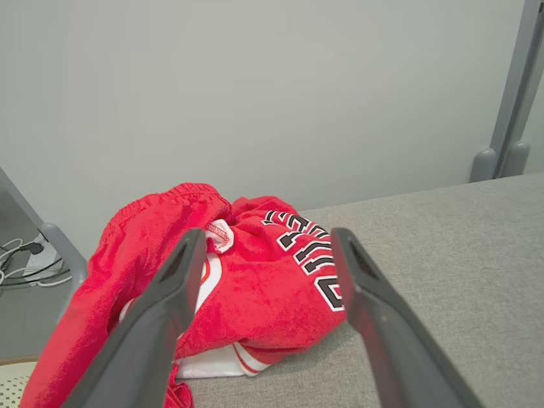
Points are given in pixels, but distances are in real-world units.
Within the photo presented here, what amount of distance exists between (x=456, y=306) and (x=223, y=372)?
0.582 feet

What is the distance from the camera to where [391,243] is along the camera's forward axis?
1.008 feet

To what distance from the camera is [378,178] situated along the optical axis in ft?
2.118

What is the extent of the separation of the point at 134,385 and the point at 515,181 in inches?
16.74

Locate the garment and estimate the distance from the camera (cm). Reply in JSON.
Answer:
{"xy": [254, 291], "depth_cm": 21.9}

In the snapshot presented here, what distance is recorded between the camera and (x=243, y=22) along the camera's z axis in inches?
18.18

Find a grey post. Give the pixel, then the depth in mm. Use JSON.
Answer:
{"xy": [512, 98], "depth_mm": 546}

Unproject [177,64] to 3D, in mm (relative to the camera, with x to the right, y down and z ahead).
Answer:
(-149, -221, 497)

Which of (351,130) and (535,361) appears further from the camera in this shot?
(351,130)

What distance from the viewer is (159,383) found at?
6.9 cm

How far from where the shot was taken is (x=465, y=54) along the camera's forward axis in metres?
0.496

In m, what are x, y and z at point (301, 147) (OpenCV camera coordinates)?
(0.056, -0.106, 0.597)

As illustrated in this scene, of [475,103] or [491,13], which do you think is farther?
[475,103]

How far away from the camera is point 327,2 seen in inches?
17.62

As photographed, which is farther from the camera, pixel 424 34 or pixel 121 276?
pixel 424 34

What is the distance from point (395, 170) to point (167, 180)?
1.486ft

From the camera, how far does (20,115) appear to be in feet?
1.776

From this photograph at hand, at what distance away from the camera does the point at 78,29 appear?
18.04 inches

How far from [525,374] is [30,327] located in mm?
1009
